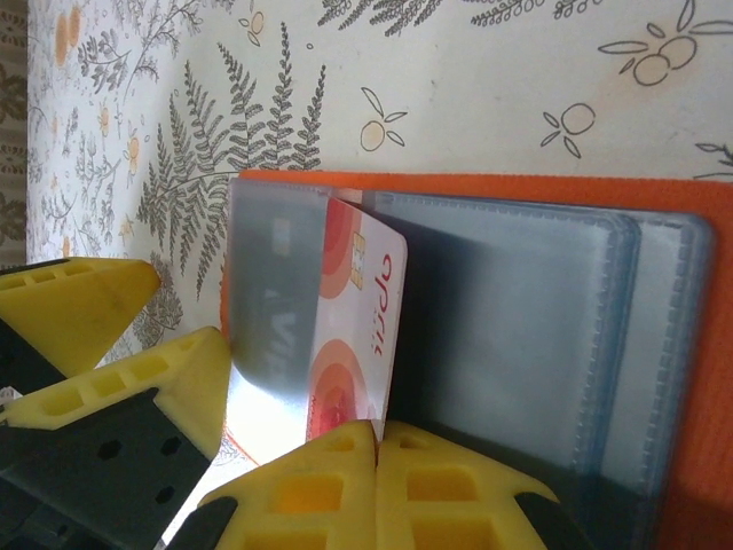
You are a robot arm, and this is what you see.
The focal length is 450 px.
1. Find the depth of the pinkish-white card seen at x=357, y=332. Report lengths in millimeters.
97
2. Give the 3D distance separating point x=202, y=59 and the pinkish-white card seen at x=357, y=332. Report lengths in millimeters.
148
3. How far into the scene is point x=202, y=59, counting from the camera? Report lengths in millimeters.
182
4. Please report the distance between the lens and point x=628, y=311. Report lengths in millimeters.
66
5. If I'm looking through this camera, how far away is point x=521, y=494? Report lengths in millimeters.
63
